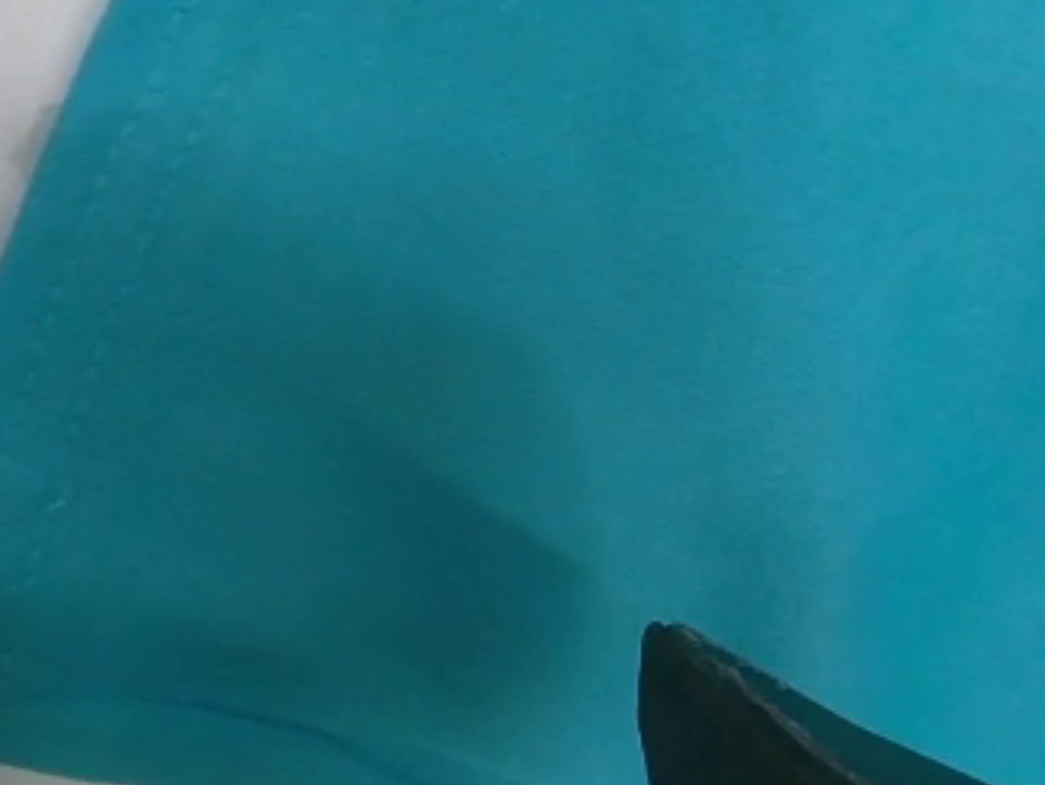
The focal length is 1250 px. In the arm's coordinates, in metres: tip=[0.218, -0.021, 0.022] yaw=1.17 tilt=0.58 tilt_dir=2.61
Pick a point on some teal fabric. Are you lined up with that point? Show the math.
Teal fabric: pixel (700, 145)
Going straight down, the gripper lands at: (267, 608)
Error right in the picture ~ 0.052 m
Error up in the picture ~ 0.059 m
Picture right, in the arm's axes = (cos(yaw), sin(yaw)) = (cos(1.17), sin(1.17)) = (0.390, 0.921)
Picture up, in the arm's axes = (-sin(yaw), cos(yaw)) = (-0.921, 0.390)
Move = error right * picture right + error up * picture up = 0.052 * (0.390, 0.921) + 0.059 * (-0.921, 0.390) = (-0.034, 0.071) m
New position = tip + move = (0.218, -0.021) + (-0.034, 0.071) = (0.184, 0.050) m
Distance to move = sqrt((-0.034)**2 + 0.071**2) = 0.079 m
Lined up (within 0.02 m)? 0.079 >= 0.02, so no
